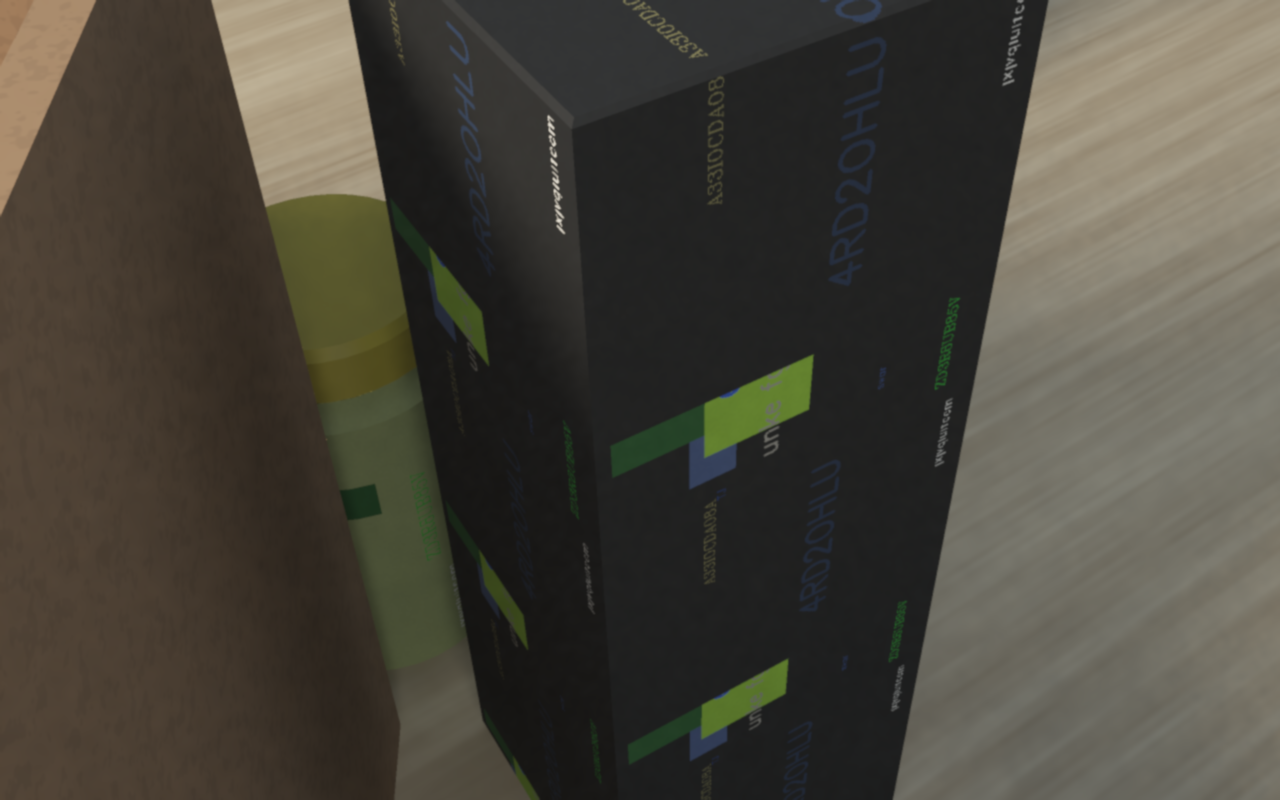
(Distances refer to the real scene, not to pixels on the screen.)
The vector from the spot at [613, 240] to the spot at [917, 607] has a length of 5 in.
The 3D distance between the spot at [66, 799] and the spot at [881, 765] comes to 8 in.
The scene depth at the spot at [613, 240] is 7 in.
